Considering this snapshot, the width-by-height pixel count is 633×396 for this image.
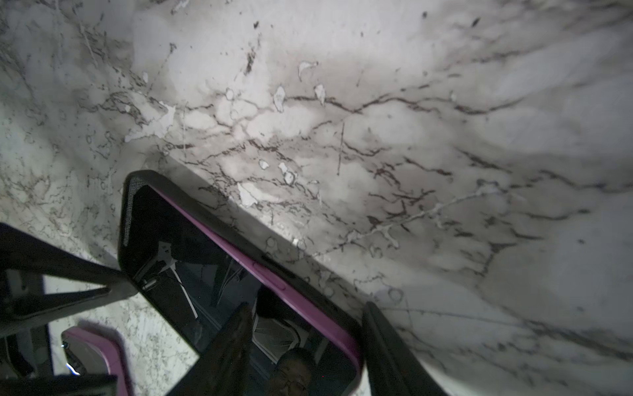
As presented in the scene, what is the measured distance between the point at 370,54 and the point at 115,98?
0.497ft

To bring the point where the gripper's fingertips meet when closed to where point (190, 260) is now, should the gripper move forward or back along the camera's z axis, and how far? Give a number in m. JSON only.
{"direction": "forward", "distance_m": 0.025}

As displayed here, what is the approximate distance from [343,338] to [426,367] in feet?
0.122

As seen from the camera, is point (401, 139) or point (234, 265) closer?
point (401, 139)

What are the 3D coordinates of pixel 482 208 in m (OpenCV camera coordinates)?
(0.060, 0.006, 0.076)

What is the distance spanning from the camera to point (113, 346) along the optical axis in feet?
0.564

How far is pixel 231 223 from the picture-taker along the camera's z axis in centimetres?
11.7

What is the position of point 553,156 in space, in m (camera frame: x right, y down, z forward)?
(0.075, -0.010, 0.067)

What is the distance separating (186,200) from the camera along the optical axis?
0.117 metres

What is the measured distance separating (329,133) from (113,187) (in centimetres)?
15.4

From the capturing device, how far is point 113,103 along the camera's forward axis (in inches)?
5.41

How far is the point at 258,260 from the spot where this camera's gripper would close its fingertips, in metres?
0.030

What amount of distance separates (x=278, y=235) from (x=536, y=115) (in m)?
0.102

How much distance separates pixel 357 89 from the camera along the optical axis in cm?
8.5

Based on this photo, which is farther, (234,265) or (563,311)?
(234,265)

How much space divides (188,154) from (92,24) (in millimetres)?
101

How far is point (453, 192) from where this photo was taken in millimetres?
78

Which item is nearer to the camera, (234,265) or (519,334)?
(519,334)

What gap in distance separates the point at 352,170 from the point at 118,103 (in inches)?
5.82

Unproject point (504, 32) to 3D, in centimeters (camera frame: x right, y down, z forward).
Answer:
(6.0, -4.5, 6.7)

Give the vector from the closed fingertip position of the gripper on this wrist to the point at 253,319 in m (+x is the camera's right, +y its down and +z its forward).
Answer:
(-0.025, 0.008, 0.013)

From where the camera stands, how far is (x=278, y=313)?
0.101 metres

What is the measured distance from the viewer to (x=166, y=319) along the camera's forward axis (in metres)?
0.136

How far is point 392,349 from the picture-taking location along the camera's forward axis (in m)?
0.067

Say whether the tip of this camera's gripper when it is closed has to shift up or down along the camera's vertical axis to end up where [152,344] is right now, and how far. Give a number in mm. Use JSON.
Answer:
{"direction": "down", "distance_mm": 54}
